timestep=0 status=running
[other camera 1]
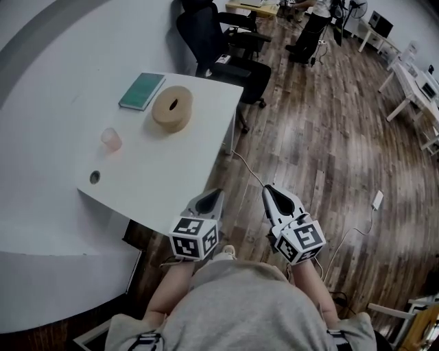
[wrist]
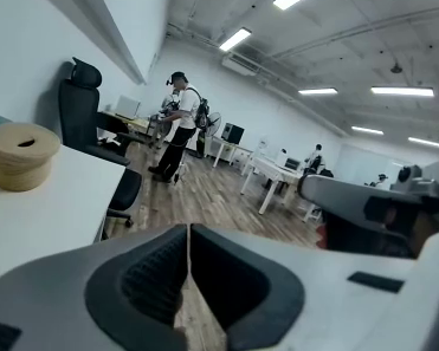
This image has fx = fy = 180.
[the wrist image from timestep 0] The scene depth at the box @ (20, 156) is 0.23 m.
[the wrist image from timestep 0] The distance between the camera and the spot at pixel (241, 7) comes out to 2.47 m.
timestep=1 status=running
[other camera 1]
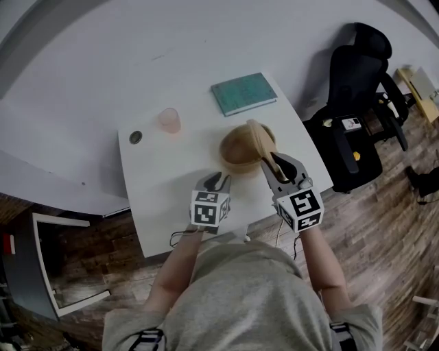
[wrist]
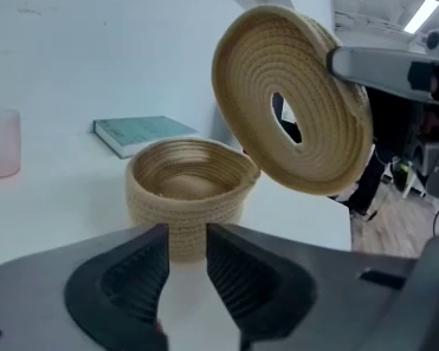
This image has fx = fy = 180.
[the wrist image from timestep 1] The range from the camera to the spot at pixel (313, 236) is 0.31 m.
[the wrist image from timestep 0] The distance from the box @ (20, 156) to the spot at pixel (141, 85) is 4.75 m.
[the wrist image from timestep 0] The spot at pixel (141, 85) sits 4.01 m from the camera.
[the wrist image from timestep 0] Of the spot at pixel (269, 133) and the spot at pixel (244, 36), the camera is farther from the spot at pixel (269, 133).
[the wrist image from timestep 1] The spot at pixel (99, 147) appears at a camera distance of 0.35 m.
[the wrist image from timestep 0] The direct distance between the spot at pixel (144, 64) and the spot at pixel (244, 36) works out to 2.01 m.
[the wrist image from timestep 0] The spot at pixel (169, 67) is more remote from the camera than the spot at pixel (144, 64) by 1.65 m.
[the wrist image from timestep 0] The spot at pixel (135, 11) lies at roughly 1.02 m from the camera.
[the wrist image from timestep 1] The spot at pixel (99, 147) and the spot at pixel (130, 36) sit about 0.31 m from each other.
